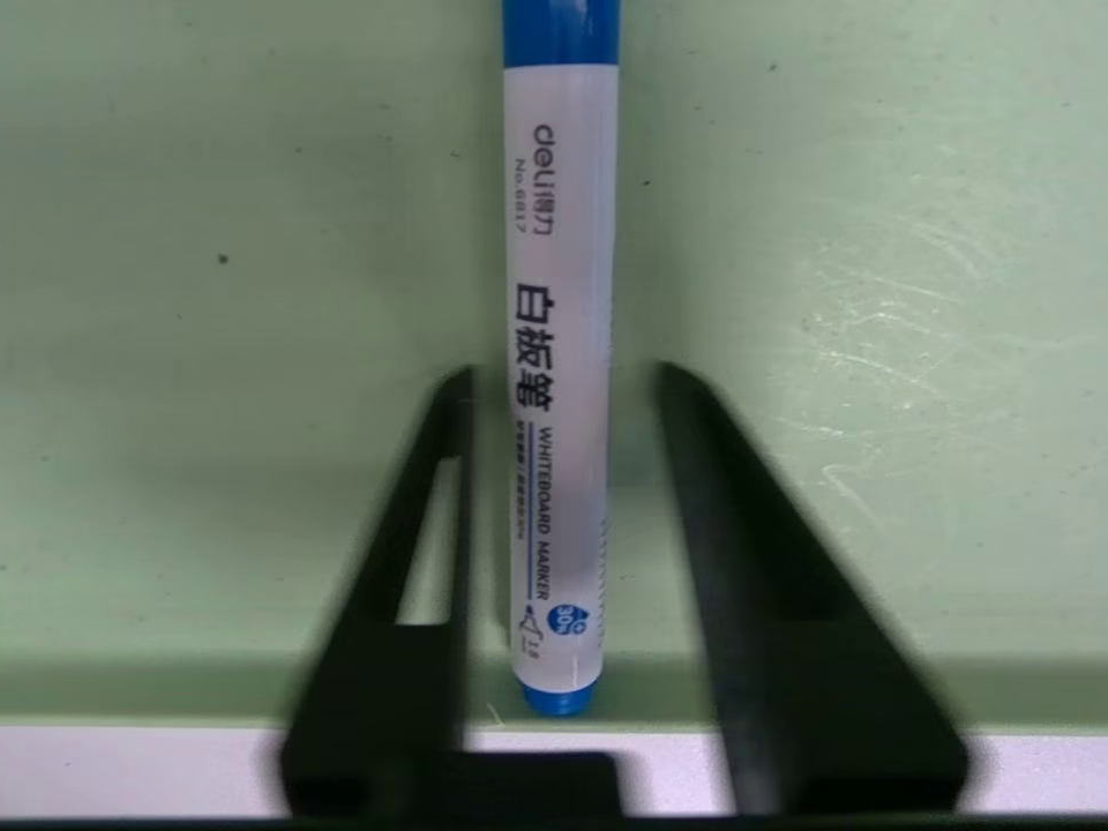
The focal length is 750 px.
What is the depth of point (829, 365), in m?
0.12
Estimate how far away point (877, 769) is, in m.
0.06
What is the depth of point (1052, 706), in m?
0.14
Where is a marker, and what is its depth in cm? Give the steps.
Position in the image: (559, 347)
Endpoints: (509, 357), (611, 357)
Span in pixels = 611 - 509 = 102 px
True span: about 1.5 cm
Distance = focal length * true span / span in pixels = 750 * 1.5 / 102 = 11.0 cm
